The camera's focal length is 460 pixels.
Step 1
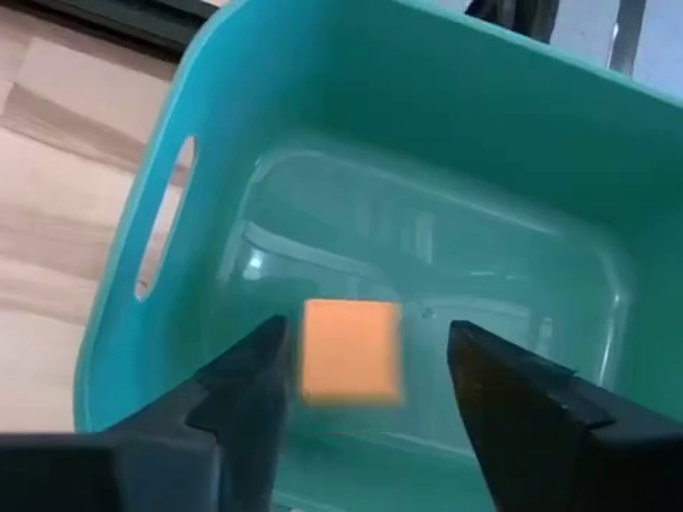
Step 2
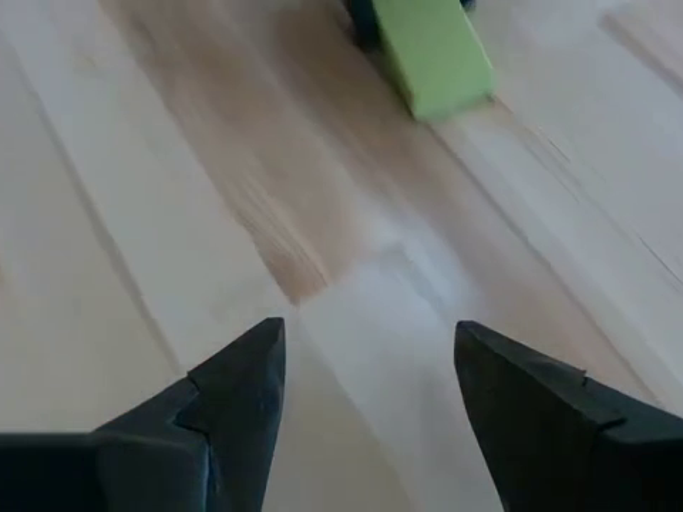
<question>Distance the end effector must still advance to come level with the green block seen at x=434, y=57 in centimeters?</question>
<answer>9.0 cm</answer>
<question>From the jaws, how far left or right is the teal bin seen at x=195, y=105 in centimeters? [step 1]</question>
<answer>4.6 cm left</answer>
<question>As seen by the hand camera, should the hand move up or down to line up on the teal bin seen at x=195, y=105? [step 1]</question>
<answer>up</answer>
